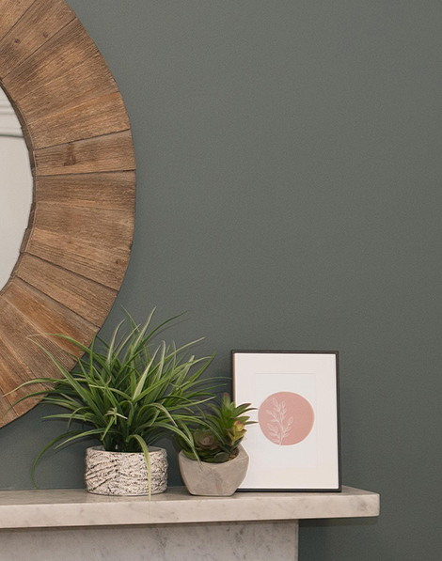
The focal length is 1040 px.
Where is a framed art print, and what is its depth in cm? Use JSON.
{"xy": [291, 418], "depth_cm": 188.6}
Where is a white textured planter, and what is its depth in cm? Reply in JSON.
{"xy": [124, 472], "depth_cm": 173.3}
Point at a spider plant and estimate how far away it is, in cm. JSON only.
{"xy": [127, 391], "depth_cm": 177.9}
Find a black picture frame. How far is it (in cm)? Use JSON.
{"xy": [338, 420], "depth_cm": 189.5}
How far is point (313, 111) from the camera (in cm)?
204.4
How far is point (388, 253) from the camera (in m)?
2.058
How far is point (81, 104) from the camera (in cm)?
187.6
